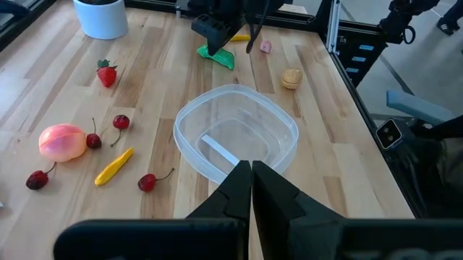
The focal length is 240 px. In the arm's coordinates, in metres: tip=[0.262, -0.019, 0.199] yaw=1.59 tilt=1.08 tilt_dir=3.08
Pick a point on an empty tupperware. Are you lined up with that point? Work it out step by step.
Empty tupperware: pixel (236, 133)
Going straight down, the gripper lands: below the picture
Gap right in the picture ≈ 0.026 m
Gap up in the picture ≈ 0.213 m
Picture right, in the arm's axes = (cos(yaw), sin(yaw)) = (cos(1.59), sin(1.59)) = (-0.019, 1.000)
Picture up, in the arm's axes = (-sin(yaw), cos(yaw)) = (-1.000, -0.019)
Move = gap right * picture right + gap up * picture up = 0.026 * (-0.019, 1.000) + 0.213 * (-1.000, -0.019) = (-0.213, 0.022) m
Goal = tip + move = (0.262, -0.019) + (-0.213, 0.022) = (0.049, 0.003) m
Distance to move = sqrt((-0.213)^2 + 0.022^2) = 0.214 m
Lined up (within 0.02 m)? 0.214 >= 0.02, so no
